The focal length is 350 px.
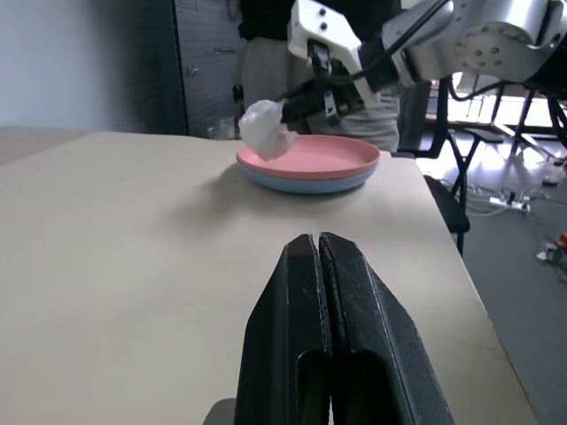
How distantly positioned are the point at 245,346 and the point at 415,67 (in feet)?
1.051

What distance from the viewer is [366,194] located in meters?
0.425

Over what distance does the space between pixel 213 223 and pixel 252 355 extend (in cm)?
29.8

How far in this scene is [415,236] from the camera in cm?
34.0

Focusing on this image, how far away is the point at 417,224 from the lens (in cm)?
36.2

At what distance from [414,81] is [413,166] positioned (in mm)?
211

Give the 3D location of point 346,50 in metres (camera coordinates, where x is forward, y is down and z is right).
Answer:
(0.306, -0.143, 0.055)

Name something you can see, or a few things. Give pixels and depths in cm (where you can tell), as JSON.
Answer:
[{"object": "blue plate", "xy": [306, 183], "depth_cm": 39.5}, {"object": "pink plate", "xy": [310, 158]}]

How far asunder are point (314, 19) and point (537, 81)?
0.197 metres

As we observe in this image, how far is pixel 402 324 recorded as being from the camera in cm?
6.6

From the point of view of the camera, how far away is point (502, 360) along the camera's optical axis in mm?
211

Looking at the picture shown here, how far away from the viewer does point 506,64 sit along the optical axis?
284 millimetres

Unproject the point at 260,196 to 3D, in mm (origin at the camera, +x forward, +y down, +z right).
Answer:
(410, -21, -28)

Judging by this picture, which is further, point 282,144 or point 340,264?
point 282,144

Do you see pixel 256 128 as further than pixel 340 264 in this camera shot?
Yes

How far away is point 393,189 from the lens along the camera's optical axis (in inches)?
17.32

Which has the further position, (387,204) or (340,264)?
(387,204)

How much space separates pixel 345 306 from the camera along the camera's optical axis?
0.065 meters
